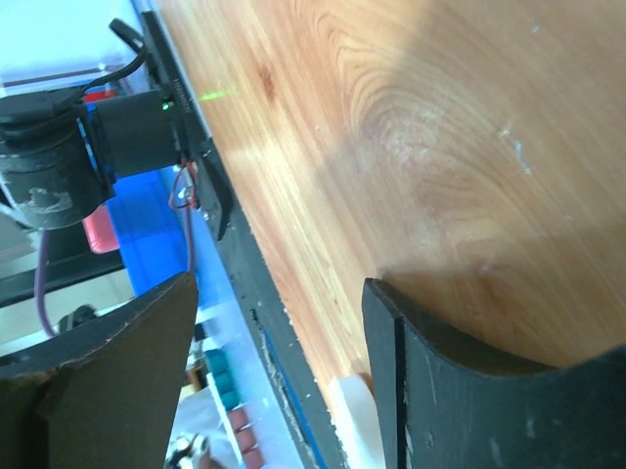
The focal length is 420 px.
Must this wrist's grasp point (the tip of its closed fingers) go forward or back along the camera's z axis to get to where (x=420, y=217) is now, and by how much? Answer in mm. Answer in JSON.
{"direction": "back", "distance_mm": 31}

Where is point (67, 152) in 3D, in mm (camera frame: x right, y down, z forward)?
(-167, -55, 276)

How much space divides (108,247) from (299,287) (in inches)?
17.27

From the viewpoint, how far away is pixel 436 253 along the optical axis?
11.7cm

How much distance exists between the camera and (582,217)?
7.7cm

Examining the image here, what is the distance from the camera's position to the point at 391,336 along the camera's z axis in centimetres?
10.1

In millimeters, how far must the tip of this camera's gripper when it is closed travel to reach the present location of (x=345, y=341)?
60

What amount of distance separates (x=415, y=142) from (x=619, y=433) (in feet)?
0.279

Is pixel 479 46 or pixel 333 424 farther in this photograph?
pixel 333 424

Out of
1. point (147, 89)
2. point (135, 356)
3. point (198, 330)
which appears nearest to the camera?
point (135, 356)

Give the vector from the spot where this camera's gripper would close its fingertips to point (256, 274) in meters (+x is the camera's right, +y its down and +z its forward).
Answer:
(-0.028, 0.011, 0.151)

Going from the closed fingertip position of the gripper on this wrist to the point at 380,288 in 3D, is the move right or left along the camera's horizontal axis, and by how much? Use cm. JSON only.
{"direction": "right", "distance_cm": 3.2}

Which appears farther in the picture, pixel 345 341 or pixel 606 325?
pixel 345 341

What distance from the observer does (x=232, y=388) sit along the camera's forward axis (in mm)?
604

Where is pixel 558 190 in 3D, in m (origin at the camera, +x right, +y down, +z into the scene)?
(0.046, -0.008, 0.080)

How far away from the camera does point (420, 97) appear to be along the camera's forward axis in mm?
104

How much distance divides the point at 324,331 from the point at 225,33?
6.29 inches

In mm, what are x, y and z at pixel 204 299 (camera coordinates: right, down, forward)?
(-155, 93, 596)

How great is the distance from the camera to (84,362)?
0.072 metres

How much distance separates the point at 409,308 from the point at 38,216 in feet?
0.954

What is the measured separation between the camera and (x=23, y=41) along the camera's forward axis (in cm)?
53.6

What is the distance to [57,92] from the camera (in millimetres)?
293

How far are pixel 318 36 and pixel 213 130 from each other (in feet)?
0.548

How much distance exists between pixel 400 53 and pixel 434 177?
0.105 feet

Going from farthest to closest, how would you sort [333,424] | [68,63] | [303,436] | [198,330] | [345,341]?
[198,330] > [68,63] > [303,436] > [333,424] > [345,341]

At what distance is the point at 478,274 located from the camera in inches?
4.11

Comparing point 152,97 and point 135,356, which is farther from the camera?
point 152,97
